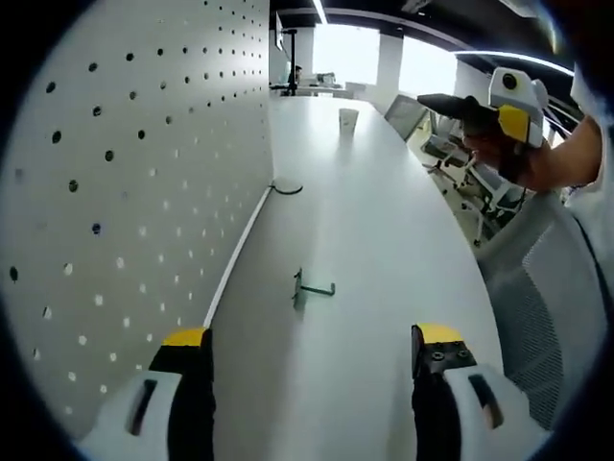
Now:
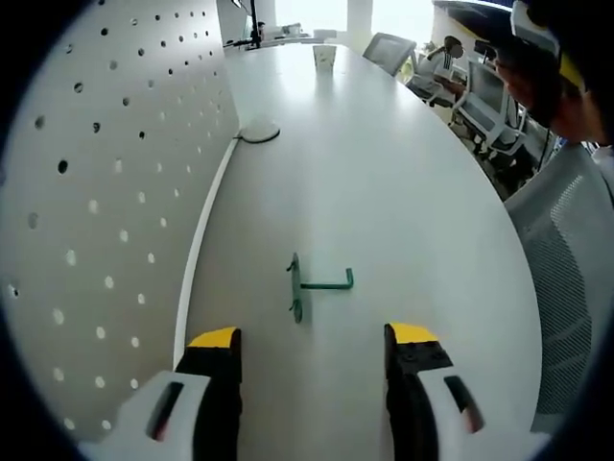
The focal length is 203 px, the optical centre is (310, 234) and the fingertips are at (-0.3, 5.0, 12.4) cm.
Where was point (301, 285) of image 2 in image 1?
[301, 286]
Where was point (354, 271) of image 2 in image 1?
[337, 285]
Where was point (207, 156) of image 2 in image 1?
[244, 193]
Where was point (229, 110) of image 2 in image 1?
[267, 155]
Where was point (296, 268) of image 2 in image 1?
[300, 276]
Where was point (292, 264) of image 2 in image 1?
[298, 273]
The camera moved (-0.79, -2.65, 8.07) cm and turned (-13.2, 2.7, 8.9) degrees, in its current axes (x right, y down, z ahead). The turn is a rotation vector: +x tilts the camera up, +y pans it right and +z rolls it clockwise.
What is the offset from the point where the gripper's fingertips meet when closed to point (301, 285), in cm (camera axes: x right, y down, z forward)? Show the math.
Match in image 1: (301, 286)
Lens distortion: small
With the camera's turn undone = (301, 286) rotated by (13.2, -2.7, -8.9) degrees = (296, 240)
Parallax in y = 240 - 285 = -45 px
Pixels from centre = 240 - 234 = 6 px
Depth = (focal length * move down - pixels from centre * move ahead) / parallax = (203 * (-2.65) - 6 * 8.07) / (-45) = (-537.95 - 48.42) / (-45) = -586.37 / (-45) = 13.0 cm
Right of the camera = (x - centre x) * depth / focal length = (301 - 310) * 13.0 / 203 = -0.6 cm
Down from the camera = (y - centre y) * depth / focal length = (285 - 234) * 13.0 / 203 = 3.3 cm
Offset = (right, down, depth) - fingertips = (-0.6, 3.3, 13.0) - (-0.3, 5.0, 12.4) = (-0.3, -1.7, 0.6) cm
Between the fingers? maybe
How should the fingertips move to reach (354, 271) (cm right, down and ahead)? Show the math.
Match in image 1: (337, 285)
Lens distortion: small
With the camera's turn undone = (337, 285) rotated by (13.2, -2.7, -8.9) degrees = (330, 233)
Parallax in y = 233 - 271 = -38 px
Pixels from centre = 233 - 234 = -1 px
Depth = (focal length * move down - pixels from centre * move ahead) / parallax = (203 * (-2.65) - (-1) * 8.07) / (-38) = (-537.95 - (-8.07)) / (-38) = -529.88 / (-38) = 13.9 cm
Right of the camera = (x - centre x) * depth / focal length = (354 - 310) * 13.9 / 203 = 3.0 cm
Down from the camera = (y - centre y) * depth / focal length = (271 - 234) * 13.9 / 203 = 2.5 cm
Offset = (right, down, depth) - fingertips = (3.0, 2.5, 13.9) - (-0.3, 5.0, 12.4) = (3.3, -2.5, 1.5) cm
Between the fingers? no
